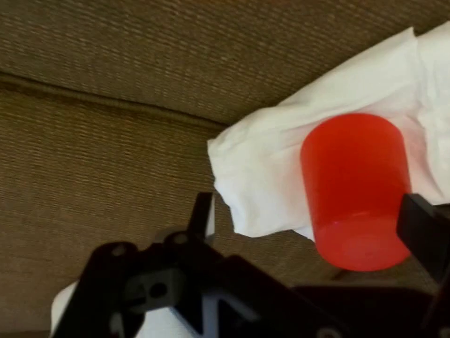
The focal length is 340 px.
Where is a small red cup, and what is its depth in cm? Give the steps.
Location: (353, 155)
Edge pixels: (345, 114), (372, 270)
Size in pixels = √((372 - 345)² + (270 - 114)²) = 158 px
Actual size ≈ 10.3 cm
Depth = focal length × actual size / size in pixels = 340 × 10.3 / 158 = 22.2 cm
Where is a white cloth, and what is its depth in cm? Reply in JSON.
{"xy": [416, 81], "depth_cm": 21.9}
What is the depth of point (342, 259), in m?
0.208
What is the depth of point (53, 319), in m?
0.507
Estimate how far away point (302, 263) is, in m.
0.419
